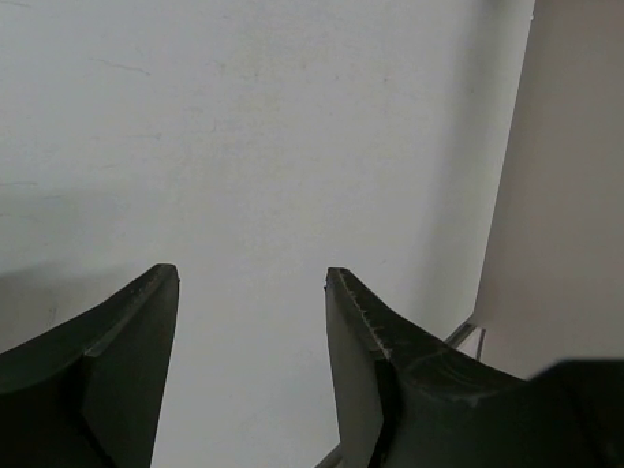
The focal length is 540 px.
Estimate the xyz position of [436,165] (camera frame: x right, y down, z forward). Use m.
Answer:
(0.111, -0.062, 0.492)

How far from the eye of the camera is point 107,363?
8.8 cm

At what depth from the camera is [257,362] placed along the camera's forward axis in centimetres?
31.1

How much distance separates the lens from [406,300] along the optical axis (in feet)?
1.68

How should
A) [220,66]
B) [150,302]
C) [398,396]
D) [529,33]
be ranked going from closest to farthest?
[398,396]
[150,302]
[220,66]
[529,33]

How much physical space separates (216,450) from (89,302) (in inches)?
5.60

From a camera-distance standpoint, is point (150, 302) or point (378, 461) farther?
point (150, 302)

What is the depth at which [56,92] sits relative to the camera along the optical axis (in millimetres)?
164

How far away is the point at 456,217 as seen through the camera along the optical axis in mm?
590

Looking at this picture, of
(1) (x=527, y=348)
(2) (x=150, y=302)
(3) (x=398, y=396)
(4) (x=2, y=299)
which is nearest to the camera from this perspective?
(3) (x=398, y=396)

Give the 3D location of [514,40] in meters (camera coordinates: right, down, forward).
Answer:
(0.227, -0.219, 0.614)

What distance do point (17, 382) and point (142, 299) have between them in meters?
0.05

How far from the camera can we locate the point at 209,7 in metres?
0.21

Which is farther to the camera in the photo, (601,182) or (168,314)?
(601,182)

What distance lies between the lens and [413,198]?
0.46 meters

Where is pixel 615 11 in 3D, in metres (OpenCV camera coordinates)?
(0.338, -0.249, 0.615)

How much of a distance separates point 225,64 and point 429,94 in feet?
0.82

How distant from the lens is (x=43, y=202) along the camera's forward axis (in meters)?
0.17

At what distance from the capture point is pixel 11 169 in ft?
0.52

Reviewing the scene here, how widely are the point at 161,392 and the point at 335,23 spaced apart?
0.23m

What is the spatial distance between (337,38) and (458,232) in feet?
1.17

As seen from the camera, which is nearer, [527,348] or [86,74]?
[86,74]

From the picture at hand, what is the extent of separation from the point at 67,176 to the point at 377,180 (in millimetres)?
252
